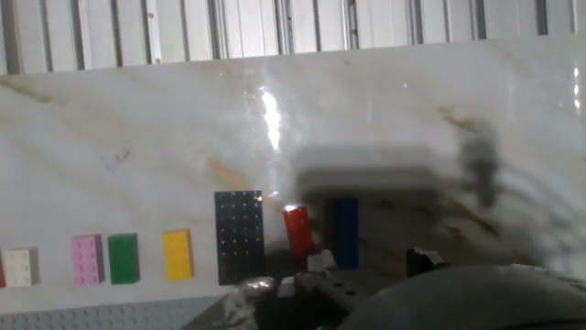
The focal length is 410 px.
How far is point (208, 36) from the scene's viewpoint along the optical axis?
11.12 inches

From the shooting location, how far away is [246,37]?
28.3 cm

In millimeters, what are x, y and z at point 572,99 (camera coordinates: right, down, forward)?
(193, -48, 293)

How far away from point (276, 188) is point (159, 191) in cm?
8.0

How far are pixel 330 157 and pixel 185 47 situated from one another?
4.89 inches

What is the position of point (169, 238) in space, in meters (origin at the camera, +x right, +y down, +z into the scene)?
(-0.086, 0.047, 0.276)

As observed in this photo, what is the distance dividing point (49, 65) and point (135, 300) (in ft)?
0.551

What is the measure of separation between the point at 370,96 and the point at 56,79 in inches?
8.35

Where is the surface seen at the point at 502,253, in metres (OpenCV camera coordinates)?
(0.144, 0.060, 0.295)

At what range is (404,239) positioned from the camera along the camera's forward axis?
0.291 m

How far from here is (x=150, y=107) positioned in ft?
0.924

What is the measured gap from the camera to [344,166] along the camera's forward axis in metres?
0.288

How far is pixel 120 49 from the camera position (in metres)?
0.280

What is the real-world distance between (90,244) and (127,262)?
0.027 meters

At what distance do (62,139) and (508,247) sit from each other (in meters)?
0.316

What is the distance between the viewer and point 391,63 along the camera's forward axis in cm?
28.8

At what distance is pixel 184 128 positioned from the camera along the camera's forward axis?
28.3 centimetres

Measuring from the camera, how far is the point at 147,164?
0.283 metres
